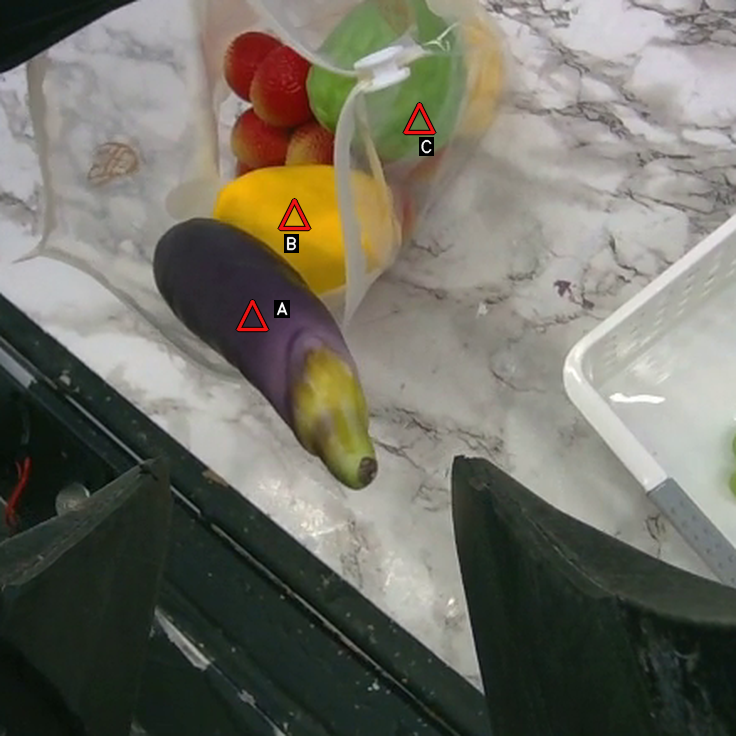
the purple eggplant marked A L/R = Left.
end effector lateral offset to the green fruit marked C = Right by 1.6 inches.
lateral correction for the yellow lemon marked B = Left by 0.6 inches.
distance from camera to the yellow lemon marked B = 12.2 inches.
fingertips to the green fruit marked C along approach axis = 7.4 inches.
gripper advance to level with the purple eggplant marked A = 3.2 inches.
